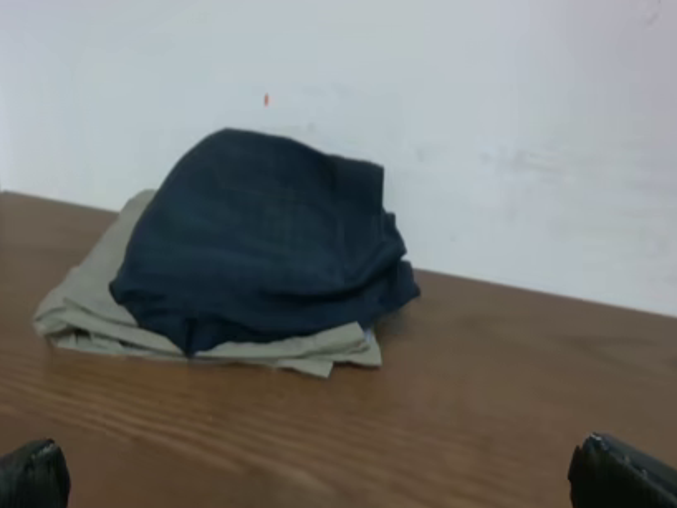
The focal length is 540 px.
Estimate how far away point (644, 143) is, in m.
0.531
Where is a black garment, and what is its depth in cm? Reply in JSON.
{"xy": [264, 263], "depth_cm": 43.8}
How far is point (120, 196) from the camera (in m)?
0.677
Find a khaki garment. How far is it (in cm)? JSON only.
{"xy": [80, 318], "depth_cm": 41.8}
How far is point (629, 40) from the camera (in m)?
0.494
